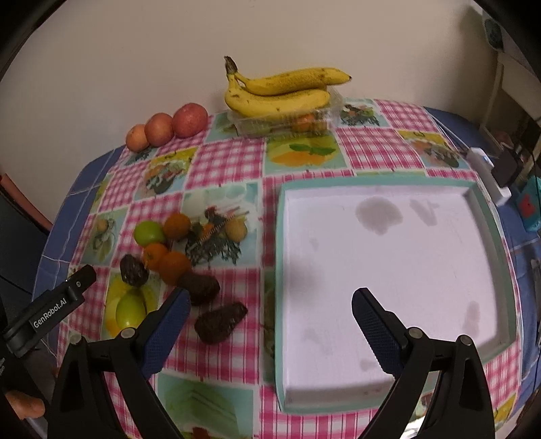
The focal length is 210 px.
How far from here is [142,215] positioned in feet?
0.967

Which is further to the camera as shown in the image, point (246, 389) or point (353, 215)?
point (353, 215)

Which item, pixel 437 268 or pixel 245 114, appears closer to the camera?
pixel 437 268

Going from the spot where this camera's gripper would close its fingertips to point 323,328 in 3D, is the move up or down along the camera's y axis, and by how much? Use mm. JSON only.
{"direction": "down", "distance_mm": 53}

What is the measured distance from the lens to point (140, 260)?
23.2 centimetres

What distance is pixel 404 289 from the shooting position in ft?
0.569

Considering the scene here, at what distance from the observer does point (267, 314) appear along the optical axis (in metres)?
0.194

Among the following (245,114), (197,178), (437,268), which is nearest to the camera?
(437,268)

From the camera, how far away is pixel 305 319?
0.181 metres

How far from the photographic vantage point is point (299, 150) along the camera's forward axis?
0.293 m

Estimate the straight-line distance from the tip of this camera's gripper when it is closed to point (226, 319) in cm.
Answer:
7.5

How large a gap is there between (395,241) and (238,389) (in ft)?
0.741

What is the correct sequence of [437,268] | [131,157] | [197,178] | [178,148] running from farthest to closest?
[131,157]
[178,148]
[197,178]
[437,268]

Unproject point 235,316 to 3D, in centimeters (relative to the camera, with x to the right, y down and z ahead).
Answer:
(-3.1, 7.9, 18.0)

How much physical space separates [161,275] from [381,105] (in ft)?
1.639

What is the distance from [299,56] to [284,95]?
0.132m

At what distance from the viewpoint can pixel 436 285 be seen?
165 millimetres

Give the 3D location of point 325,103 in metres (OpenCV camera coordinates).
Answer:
(0.089, -0.207, 0.277)

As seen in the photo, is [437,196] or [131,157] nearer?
[437,196]

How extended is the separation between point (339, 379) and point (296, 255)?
5.32 inches

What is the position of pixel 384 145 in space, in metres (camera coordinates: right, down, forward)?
(0.182, -0.138, 0.271)

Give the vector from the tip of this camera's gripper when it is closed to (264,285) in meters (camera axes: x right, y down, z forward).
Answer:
(-0.007, 0.019, 0.080)

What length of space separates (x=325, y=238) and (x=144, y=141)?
45.2cm

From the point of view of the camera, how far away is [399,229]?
0.204 meters

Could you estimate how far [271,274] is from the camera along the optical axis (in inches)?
8.40

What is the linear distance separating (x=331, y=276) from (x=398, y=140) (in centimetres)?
27.0

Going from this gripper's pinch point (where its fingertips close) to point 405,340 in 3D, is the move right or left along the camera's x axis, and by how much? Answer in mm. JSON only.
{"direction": "right", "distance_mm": 51}
